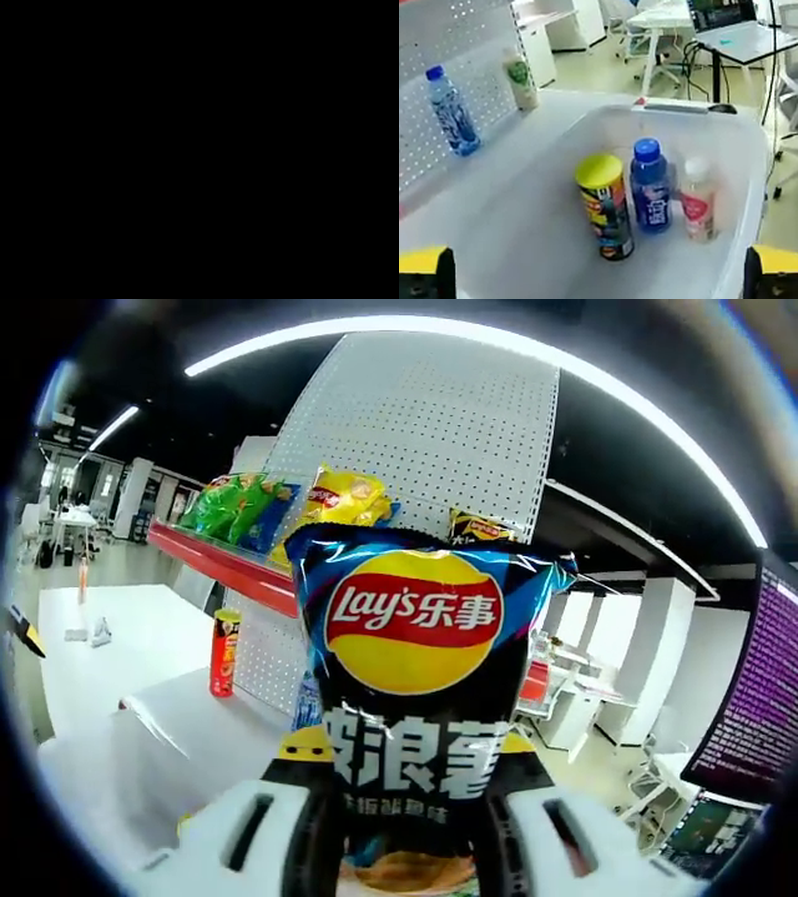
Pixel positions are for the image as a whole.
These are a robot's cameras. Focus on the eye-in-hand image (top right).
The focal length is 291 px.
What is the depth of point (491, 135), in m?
0.67
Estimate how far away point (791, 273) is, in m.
0.07
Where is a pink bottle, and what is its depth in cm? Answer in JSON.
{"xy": [697, 197], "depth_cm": 41.7}
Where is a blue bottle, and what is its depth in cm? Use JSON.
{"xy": [649, 185], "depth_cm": 44.6}
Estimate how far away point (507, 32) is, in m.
0.77
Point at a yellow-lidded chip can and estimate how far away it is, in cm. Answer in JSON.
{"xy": [604, 206], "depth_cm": 40.7}
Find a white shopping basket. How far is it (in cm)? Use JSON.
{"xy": [562, 288], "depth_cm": 43.6}
